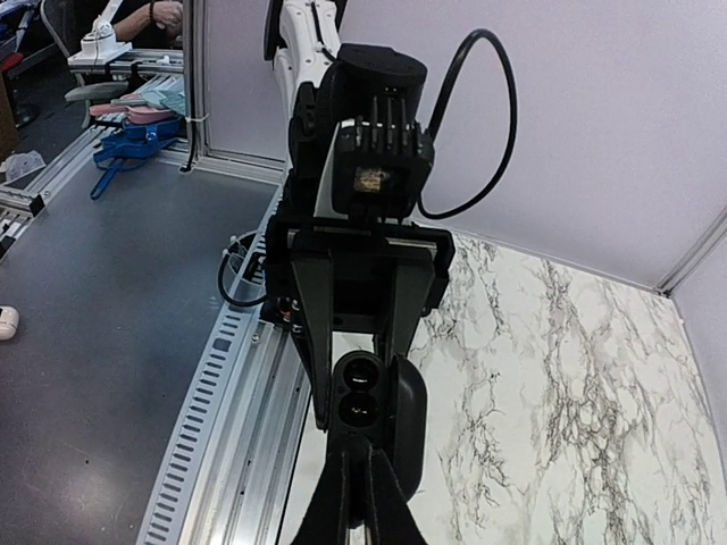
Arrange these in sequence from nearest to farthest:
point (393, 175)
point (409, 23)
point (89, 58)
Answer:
point (393, 175) < point (409, 23) < point (89, 58)

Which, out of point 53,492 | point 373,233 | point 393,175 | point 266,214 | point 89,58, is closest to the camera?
point 393,175

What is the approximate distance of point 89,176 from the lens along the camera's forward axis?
0.56 meters

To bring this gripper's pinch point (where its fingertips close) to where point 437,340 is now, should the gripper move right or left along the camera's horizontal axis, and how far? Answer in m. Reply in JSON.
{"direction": "right", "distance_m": 0.105}

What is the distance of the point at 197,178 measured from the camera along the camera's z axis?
0.60 meters

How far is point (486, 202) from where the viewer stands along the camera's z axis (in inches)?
25.76

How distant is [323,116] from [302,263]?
0.11 metres

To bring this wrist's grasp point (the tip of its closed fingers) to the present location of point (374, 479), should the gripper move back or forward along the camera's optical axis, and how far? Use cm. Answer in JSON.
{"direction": "back", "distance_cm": 1.7}

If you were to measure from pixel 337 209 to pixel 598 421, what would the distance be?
1.615 feet

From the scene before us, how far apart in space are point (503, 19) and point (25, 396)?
760 mm

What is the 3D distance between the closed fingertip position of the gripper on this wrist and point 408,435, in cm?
4.6

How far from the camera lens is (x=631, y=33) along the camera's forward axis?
390 millimetres

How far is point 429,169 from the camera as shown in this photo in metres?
0.13

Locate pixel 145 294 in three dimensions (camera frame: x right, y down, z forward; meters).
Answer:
(-0.260, 0.031, 0.443)

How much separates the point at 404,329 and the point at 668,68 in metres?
0.61

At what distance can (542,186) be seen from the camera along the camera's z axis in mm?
610

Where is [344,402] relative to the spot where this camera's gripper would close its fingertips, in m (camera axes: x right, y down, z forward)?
(-0.005, 0.002, 0.060)

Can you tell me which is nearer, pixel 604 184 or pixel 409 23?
pixel 409 23

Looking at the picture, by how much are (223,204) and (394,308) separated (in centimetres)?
46.3

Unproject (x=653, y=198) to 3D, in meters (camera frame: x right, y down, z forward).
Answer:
(0.555, -0.133, 0.572)

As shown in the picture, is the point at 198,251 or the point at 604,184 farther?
the point at 604,184

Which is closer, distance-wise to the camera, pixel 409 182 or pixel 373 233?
pixel 409 182

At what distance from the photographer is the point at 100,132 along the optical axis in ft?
2.13

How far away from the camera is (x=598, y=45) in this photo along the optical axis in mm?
421

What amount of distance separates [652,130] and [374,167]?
2.049ft

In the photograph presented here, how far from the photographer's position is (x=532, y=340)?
1.675 feet

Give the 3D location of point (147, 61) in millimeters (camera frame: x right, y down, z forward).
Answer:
(-571, -573, 872)
